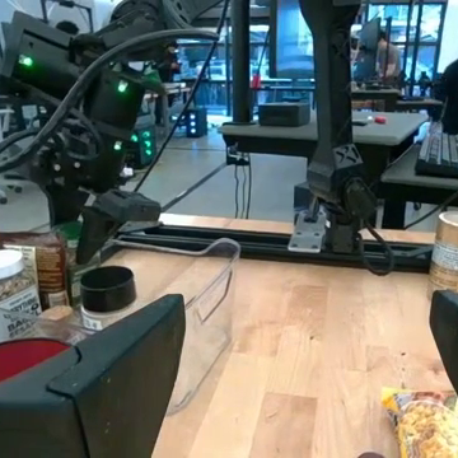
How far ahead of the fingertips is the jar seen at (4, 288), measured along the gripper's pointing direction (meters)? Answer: roughly 0.243 m
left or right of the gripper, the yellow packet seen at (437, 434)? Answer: right
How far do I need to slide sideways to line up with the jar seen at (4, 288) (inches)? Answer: 10.0 in left
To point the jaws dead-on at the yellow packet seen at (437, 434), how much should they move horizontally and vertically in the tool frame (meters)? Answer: 0.109 m right, 0.175 m down
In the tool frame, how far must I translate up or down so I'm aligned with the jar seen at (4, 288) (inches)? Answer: 4.8 in down
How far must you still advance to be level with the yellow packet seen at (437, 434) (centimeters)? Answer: roughly 12.6 cm
